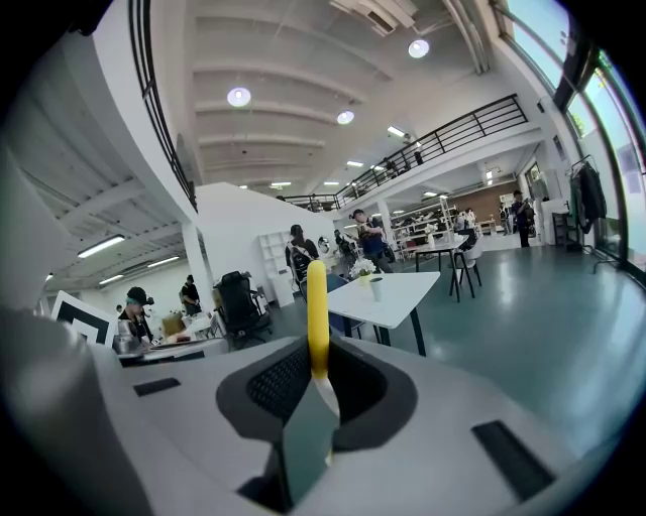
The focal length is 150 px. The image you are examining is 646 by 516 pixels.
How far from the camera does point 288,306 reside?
3.424 meters

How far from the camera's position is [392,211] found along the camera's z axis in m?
6.402

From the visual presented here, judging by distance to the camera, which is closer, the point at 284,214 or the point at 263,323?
the point at 263,323

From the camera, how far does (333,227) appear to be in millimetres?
4986

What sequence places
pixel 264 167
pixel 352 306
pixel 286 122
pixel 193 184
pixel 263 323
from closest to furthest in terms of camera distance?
pixel 352 306
pixel 263 323
pixel 193 184
pixel 286 122
pixel 264 167

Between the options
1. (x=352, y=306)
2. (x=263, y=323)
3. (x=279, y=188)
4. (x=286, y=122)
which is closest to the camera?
(x=352, y=306)

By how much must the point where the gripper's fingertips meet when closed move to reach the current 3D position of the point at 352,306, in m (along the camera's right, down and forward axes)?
(0.177, 0.203, 0.710)

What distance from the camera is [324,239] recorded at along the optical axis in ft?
15.186

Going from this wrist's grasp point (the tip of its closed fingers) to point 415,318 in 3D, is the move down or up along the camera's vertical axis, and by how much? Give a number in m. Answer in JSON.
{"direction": "down", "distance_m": 0.361}

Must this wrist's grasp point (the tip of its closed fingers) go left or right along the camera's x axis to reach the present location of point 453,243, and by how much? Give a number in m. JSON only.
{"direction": "right", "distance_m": 1.806}

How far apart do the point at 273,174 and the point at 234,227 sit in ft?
16.694

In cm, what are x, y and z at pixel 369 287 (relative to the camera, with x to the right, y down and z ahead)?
(33.9, 19.1, 104.4)

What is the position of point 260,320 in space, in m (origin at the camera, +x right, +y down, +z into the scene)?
(-1.053, 1.040, 2.427)

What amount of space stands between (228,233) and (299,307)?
2479 mm

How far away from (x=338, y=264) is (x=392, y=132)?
616.7cm

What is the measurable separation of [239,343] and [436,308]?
285.6cm

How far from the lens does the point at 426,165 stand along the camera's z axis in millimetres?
3335

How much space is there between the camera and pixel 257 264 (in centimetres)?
365.4

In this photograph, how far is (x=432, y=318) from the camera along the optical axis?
1.493 m

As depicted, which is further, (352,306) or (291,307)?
(291,307)

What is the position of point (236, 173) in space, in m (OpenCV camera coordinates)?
(-3.954, -4.045, 5.963)

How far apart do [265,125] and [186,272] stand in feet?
18.586

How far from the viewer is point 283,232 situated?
399.3cm

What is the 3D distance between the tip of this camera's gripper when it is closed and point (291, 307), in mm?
3405

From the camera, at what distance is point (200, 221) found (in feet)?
10.052

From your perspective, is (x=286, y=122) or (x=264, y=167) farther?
(x=264, y=167)

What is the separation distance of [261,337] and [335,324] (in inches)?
61.28
